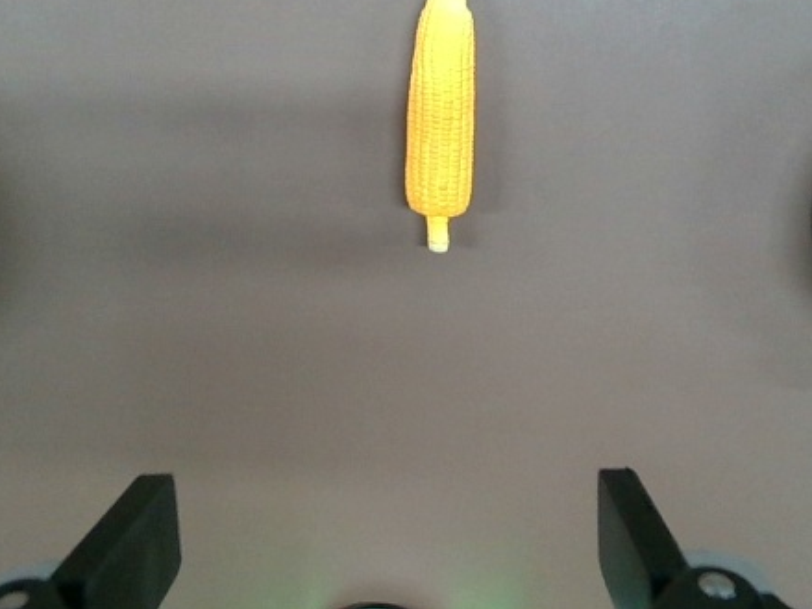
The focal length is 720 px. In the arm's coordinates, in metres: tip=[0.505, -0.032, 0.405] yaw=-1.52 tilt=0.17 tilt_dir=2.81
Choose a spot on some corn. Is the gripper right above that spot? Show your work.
Corn: at (439, 165)
Where the gripper would land: (449, 165)
Error right in the picture ≈ -0.007 m
Error up in the picture ≈ 0.000 m
Picture right, in the arm's axes = (cos(yaw), sin(yaw)) = (cos(-1.52), sin(-1.52)) = (0.051, -0.999)
Picture up, in the arm's axes = (-sin(yaw), cos(yaw)) = (0.999, 0.051)
Move = error right * picture right + error up * picture up = -0.007 * (0.051, -0.999) + 0.000 * (0.999, 0.051) = (0.000, 0.007) m
New position = tip + move = (0.505, -0.032) + (0.000, 0.007) = (0.505, -0.025) m
Length of the move = sqrt(0.000^2 + 0.007^2) = 0.007 m
Lined up (within 0.02 m)? 0.007 < 0.02, so yes
